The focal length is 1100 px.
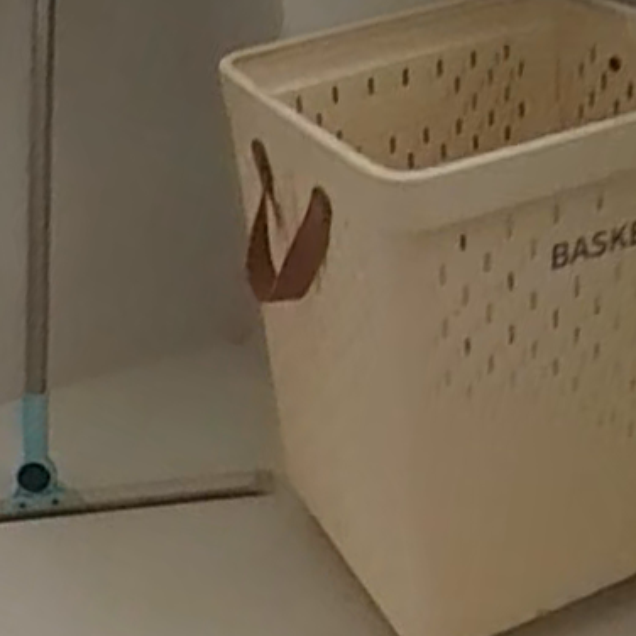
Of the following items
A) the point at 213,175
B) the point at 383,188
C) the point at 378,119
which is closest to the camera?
the point at 383,188

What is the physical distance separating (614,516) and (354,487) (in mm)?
226

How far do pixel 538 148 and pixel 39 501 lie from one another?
2.317 feet

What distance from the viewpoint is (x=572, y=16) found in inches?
36.54

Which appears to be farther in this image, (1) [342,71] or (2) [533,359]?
(1) [342,71]

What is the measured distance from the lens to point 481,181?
2.236ft

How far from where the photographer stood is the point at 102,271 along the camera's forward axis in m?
1.635

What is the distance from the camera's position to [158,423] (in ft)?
4.813

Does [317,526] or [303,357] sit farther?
[317,526]

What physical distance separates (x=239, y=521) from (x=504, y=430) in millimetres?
366

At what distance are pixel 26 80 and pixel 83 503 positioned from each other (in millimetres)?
442

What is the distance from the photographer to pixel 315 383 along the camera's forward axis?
0.915m

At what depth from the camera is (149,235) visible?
5.303 ft

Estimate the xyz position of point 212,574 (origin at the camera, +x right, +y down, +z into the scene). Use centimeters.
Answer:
(-10.3, 24.9, 107.3)

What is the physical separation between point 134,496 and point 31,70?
0.454 metres

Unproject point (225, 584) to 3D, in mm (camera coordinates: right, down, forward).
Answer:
(-88, 255, 1058)

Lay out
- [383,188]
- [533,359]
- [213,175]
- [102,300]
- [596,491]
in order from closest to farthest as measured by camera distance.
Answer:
[383,188], [533,359], [596,491], [213,175], [102,300]

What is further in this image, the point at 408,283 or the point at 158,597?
the point at 158,597

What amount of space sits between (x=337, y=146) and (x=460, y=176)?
9.0 centimetres

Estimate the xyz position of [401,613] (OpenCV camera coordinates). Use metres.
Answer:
(0.080, 0.280, 1.047)

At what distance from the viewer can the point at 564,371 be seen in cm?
80.9

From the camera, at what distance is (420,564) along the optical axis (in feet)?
3.313

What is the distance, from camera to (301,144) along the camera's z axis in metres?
0.777
